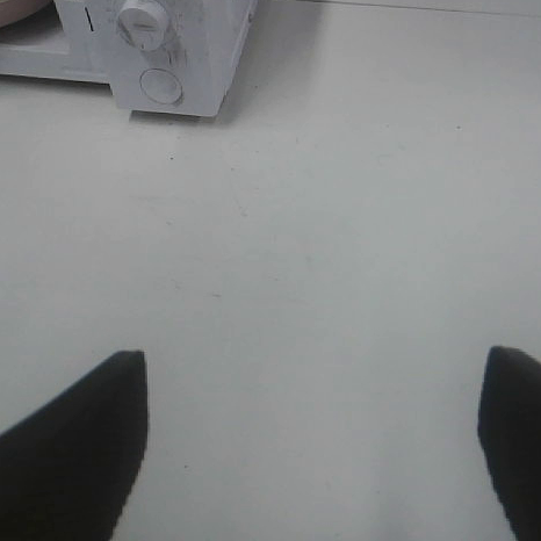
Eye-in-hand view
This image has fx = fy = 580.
(1) If the camera pans steadily, which direction, left or right, makes the microwave seen at 160,42 drop out of view soonest?
Solution: right
(2) If someone blew on the round knob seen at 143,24 from the side facing away from the middle of the photo, which way would it drift in the image, left or right?
Solution: right
(3) If this photo were printed as a transparency, would the microwave seen at 160,42 appear on the left or right when viewed face-up?
Solution: left
(4) Does hugging the right side of the frame give less or more clearance from the round button seen at 160,85 than hugging the left side?
Solution: more
(5) If a grasp were aimed at the exact centre of this view, on which side of the gripper would the round knob be, left or right?
Solution: left
